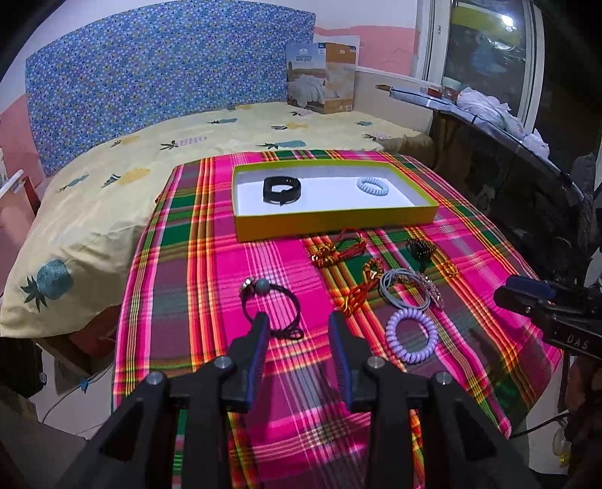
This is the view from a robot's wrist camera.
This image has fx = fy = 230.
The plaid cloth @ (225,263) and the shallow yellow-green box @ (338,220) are 13.2 cm apart.
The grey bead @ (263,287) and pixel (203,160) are 35.3 cm apart.
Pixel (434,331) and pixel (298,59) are 168.4 cm apart.
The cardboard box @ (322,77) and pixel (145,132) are 108.0 cm apart.
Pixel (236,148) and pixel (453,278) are 70.7 cm apart.
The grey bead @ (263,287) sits 19.9 cm from the camera.
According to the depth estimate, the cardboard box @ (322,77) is 110.4 cm from the camera.
